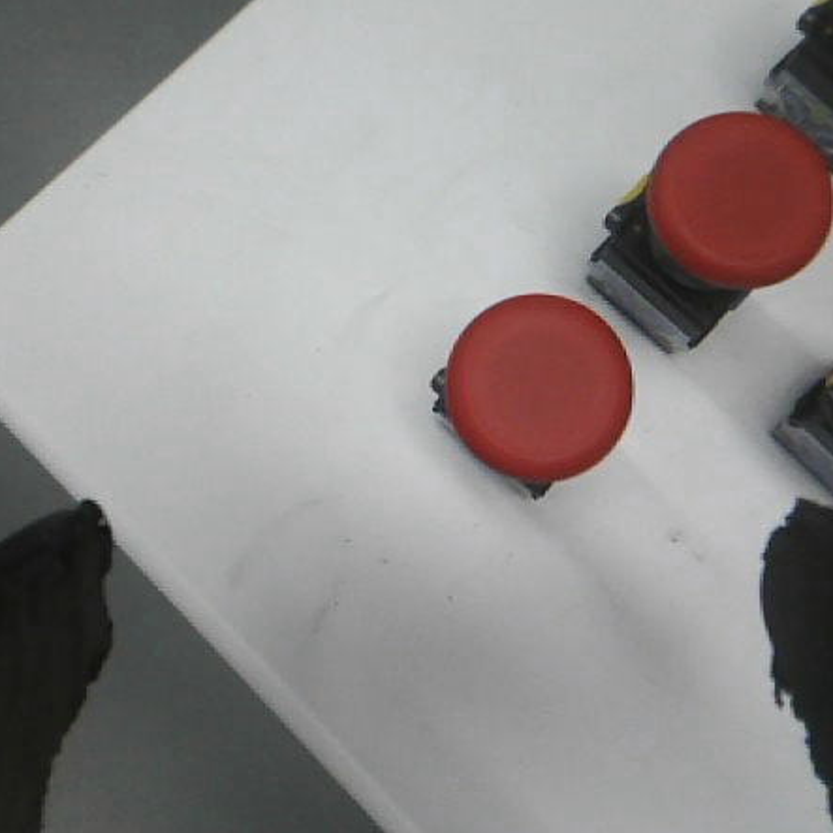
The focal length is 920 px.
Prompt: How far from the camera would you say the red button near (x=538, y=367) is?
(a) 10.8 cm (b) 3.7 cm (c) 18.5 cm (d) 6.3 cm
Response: (c)

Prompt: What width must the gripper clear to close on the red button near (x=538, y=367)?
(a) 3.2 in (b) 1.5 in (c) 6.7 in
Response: (b)

